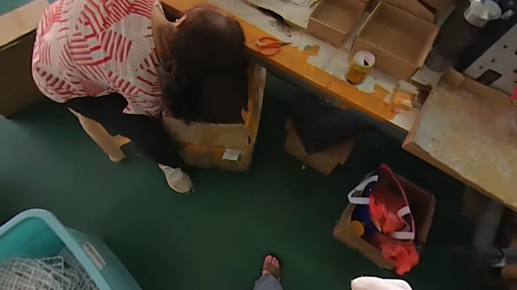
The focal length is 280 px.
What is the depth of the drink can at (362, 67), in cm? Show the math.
Edge pixels: (369, 51), (350, 83)
Actual span across the line of sight ~ 11.1 cm
Span in pixels = sqrt((369 - 350)**2 + (83 - 51)**2) = 37 px
Depth = focal length * actual span / span in pixels = 280 * 11.1 / 37 = 84.0 cm
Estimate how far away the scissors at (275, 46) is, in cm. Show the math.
Edge pixels: (256, 41), (291, 43)
Actual span across the line of sight ~ 11.5 cm
Span in pixels = sqrt((291 - 256)**2 + (43 - 41)**2) = 35 px
Depth = focal length * actual span / span in pixels = 280 * 11.5 / 35 = 92.0 cm
